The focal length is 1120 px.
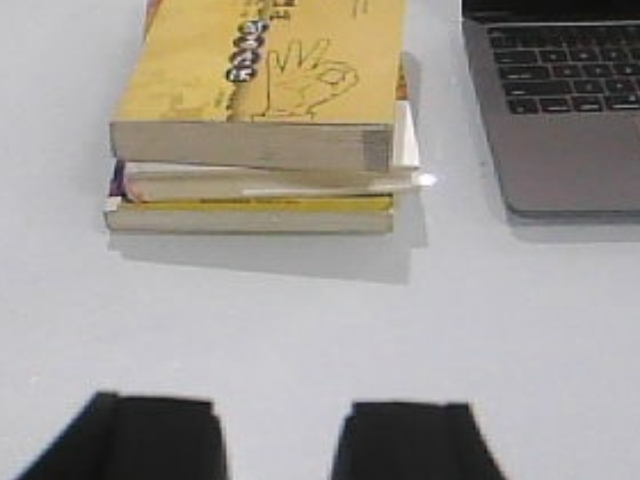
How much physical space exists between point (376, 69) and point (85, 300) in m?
0.193

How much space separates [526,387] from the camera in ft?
1.684

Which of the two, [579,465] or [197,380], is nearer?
[579,465]

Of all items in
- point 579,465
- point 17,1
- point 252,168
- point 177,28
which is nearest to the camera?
point 579,465

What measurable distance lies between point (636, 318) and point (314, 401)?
0.538 feet

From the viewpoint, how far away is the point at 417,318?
549 millimetres

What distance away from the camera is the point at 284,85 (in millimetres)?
588

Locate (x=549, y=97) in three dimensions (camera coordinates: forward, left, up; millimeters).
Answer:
(680, -138, 86)

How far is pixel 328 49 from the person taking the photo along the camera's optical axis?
2.011 feet

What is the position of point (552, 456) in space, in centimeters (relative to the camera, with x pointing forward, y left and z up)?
(48.4, -9.9, -9.2)

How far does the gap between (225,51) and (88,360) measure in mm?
194

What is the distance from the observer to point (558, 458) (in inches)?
19.01

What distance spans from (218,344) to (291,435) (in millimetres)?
66

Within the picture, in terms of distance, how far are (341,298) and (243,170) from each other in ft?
0.281

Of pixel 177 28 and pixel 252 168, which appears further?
pixel 177 28

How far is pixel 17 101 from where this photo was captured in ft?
2.286

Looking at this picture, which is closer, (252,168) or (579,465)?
(579,465)

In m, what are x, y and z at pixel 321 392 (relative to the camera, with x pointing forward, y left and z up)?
(0.512, 0.000, -0.069)

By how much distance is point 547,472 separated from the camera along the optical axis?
47.7 cm

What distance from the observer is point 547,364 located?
52.4cm

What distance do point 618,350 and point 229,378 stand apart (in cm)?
18.2

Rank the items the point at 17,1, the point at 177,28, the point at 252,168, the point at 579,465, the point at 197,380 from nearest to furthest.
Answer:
the point at 579,465 → the point at 197,380 → the point at 252,168 → the point at 177,28 → the point at 17,1

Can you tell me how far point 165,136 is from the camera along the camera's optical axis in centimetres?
57.3
